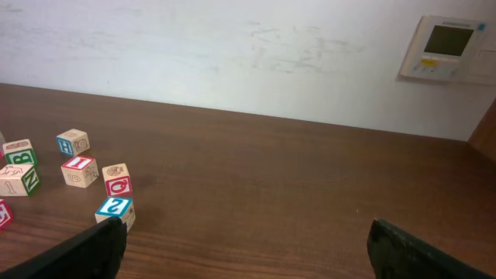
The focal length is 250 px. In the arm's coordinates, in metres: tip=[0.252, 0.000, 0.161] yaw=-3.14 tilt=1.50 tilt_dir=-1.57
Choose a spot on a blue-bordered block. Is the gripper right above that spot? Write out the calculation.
Blue-bordered block: pixel (64, 144)
Where the gripper would land: below the picture
Gap right in the picture ~ -0.275 m
Gap up in the picture ~ 0.271 m
Picture right, in the arm's axes = (cos(yaw), sin(yaw)) = (cos(-3.14), sin(-3.14)) = (-1.000, -0.002)
Picture up, in the arm's axes = (-sin(yaw), cos(yaw)) = (0.002, -1.000)
Move = gap right * picture right + gap up * picture up = -0.275 * (-1.000, -0.002) + 0.271 * (0.002, -1.000) = (0.276, -0.270) m
New position = tip + move = (0.252, 0.000) + (0.276, -0.270) = (0.528, -0.270) m
Length of the move = sqrt(0.276**2 + (-0.270)**2) = 0.386 m
Lined up (within 0.02 m)? 0.386 >= 0.02, so no
